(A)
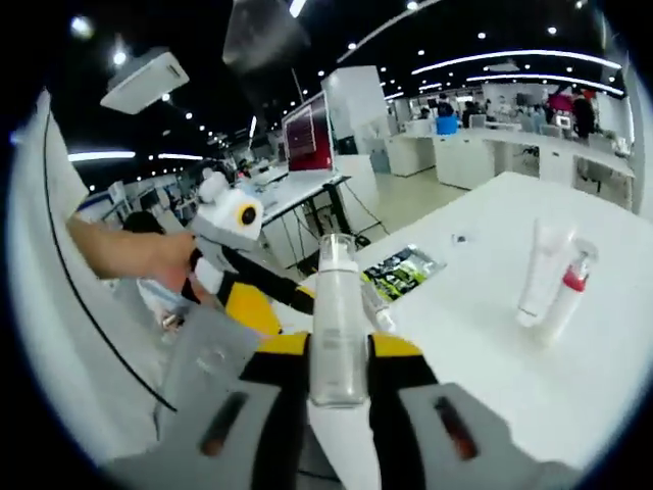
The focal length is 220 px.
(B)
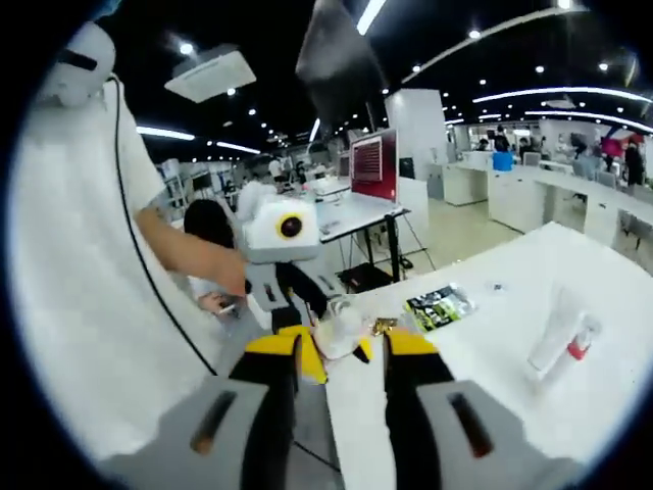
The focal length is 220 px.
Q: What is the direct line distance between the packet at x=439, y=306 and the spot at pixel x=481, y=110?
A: My estimate is 6.21m.
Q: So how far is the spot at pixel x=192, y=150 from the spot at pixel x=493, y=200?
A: 6.46m
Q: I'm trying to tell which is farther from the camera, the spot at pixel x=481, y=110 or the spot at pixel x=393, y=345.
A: The spot at pixel x=481, y=110 is further away.
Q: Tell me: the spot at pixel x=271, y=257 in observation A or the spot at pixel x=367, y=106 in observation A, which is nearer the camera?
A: The spot at pixel x=271, y=257 in observation A.
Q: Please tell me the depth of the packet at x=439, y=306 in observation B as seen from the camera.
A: Its depth is about 0.45m.
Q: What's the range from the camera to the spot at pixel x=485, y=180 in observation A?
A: About 2.30m from the camera.
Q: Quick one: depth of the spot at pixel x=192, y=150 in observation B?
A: I'd say 4.17m.
